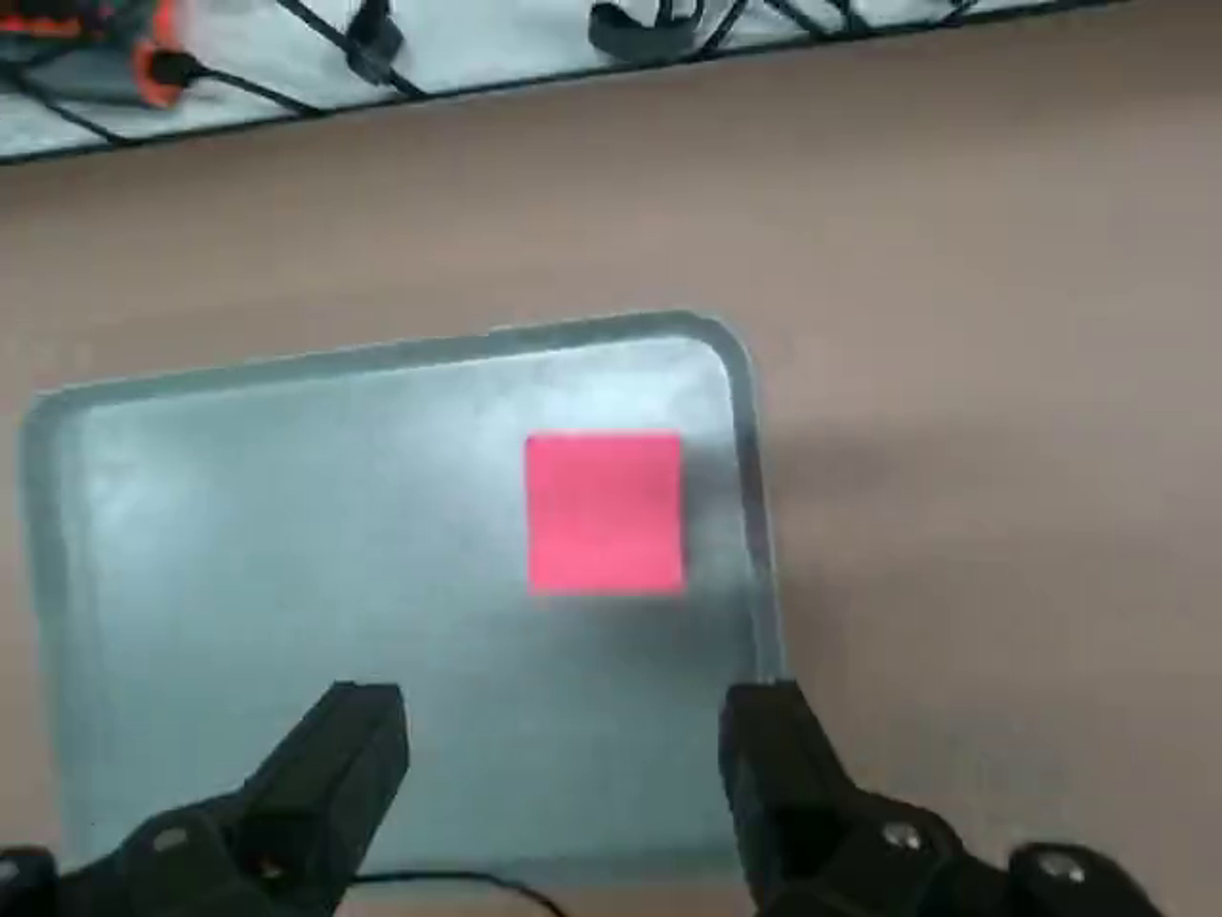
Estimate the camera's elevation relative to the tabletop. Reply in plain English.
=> It's 33.6 cm up.
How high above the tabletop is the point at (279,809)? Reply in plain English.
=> Its height is 24.5 cm.
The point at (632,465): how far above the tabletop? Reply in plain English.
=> Its height is 6.0 cm.
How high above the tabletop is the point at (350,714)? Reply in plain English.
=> Its height is 22.0 cm.
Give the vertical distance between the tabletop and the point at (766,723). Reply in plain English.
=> It's 21.5 cm up.
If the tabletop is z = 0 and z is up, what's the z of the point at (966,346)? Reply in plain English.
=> Its height is 0.0 cm.
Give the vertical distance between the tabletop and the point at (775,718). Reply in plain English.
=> It's 21.4 cm up.
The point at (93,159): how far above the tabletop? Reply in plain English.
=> It's 0.0 cm up.
